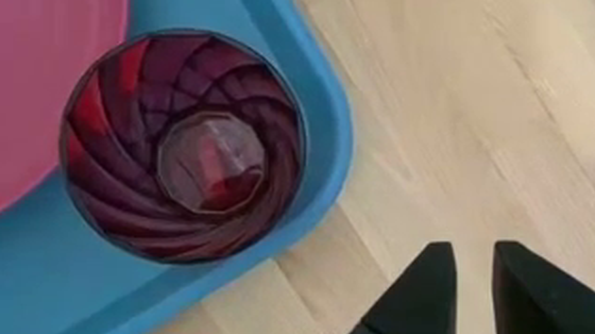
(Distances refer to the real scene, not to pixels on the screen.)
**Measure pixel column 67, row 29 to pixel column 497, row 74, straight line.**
Roughly 242 mm in a straight line.

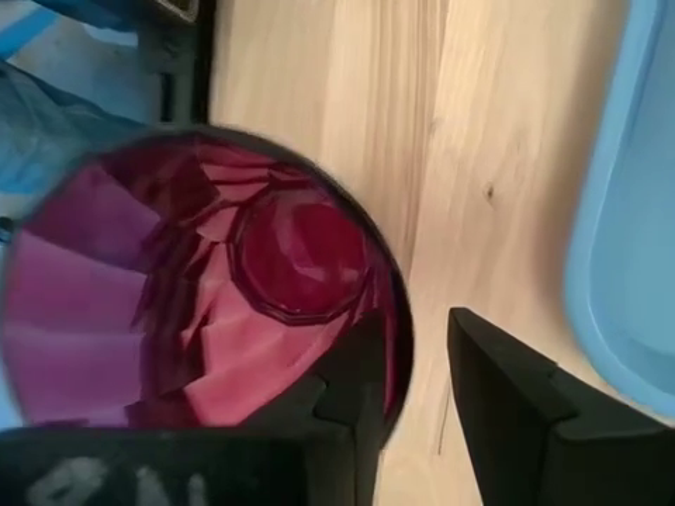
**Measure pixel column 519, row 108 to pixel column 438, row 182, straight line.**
Roughly 45 mm in a straight line.

